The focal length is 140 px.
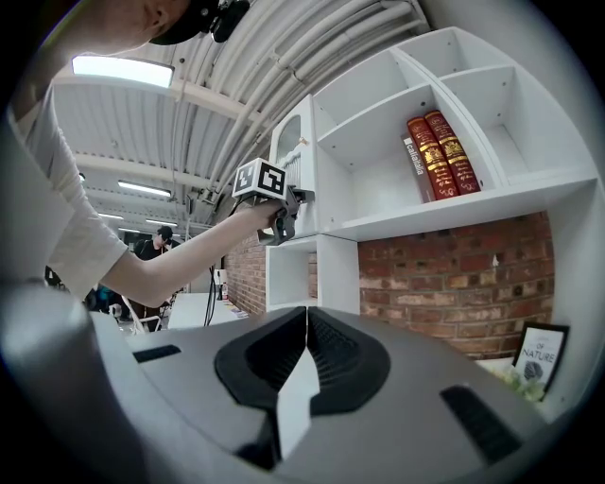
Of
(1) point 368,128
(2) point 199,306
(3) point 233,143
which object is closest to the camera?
(1) point 368,128

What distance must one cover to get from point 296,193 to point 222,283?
1.598 m

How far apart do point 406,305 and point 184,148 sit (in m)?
3.201

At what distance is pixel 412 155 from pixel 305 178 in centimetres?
30.7

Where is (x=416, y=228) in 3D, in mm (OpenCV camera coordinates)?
(310, -30, 344)

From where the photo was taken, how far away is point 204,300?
4.589ft

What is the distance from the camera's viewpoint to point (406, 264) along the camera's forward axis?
0.463 m

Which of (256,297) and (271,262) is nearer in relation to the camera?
(271,262)

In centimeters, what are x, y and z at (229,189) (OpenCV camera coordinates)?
(-153.7, -99.3, 258.5)

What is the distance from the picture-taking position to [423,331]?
1.223 ft

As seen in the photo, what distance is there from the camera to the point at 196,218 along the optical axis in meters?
3.463

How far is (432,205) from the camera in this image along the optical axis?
20.2 centimetres

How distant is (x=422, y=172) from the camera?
0.273m

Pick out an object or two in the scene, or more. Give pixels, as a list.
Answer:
- person (163, 237)

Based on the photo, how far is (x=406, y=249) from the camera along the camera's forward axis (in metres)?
0.469

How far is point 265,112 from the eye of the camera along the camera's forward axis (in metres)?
1.058

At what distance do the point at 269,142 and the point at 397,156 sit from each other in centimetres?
155.8

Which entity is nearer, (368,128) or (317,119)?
(368,128)
